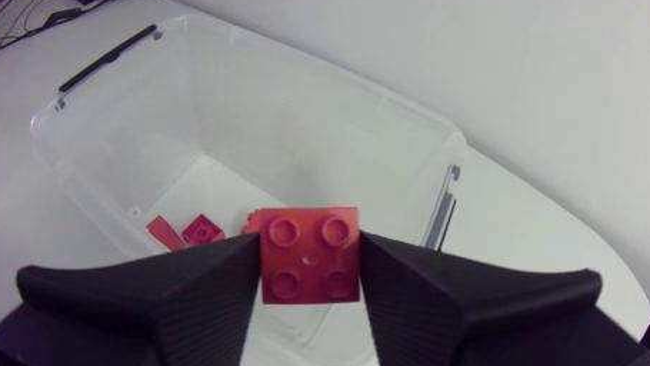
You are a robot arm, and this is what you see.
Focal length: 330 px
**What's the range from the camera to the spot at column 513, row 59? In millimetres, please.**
350 millimetres from the camera.

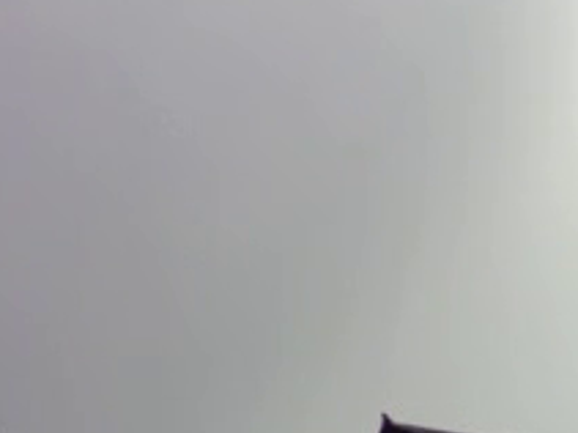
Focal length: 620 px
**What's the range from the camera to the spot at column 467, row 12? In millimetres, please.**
898 millimetres from the camera.

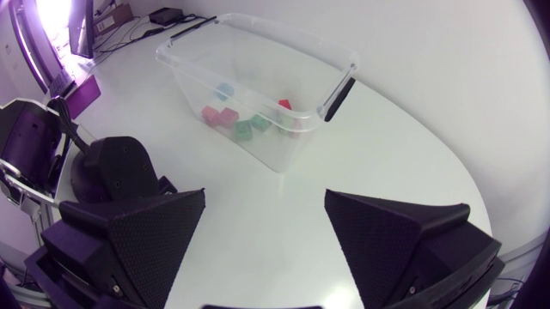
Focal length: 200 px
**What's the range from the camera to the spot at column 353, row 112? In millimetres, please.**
425 millimetres from the camera.

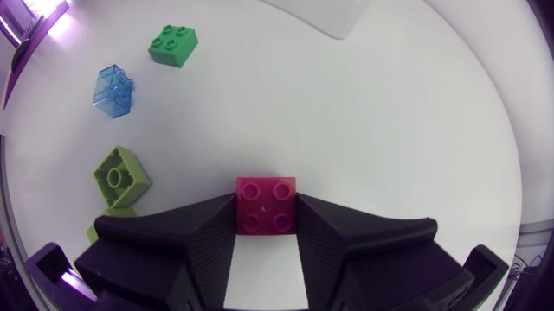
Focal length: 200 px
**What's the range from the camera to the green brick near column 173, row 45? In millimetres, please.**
127 millimetres from the camera.

